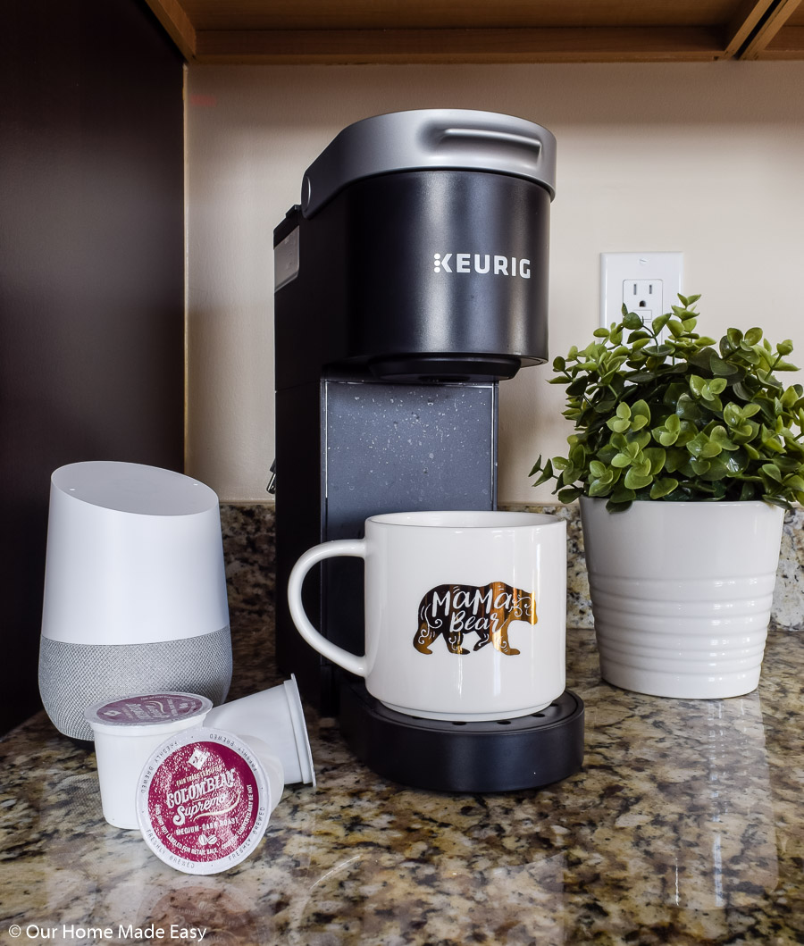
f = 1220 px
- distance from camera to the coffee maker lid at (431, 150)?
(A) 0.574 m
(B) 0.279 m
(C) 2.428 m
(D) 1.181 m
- A
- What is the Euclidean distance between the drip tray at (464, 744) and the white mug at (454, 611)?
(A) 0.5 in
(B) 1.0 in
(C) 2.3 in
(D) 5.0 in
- C
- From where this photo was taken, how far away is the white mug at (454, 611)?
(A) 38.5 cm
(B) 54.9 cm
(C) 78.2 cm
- B
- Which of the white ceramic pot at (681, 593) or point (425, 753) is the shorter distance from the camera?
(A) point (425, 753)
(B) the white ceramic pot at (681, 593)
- A
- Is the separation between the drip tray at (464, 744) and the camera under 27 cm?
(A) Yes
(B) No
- B
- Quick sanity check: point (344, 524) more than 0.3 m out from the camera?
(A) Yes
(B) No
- A
